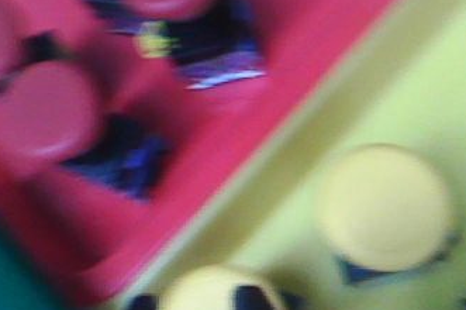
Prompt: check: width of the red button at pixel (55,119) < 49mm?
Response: Yes.

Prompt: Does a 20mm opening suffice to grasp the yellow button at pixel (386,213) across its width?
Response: No.

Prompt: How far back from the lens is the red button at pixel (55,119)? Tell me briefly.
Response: Roughly 233mm from the viewpoint.

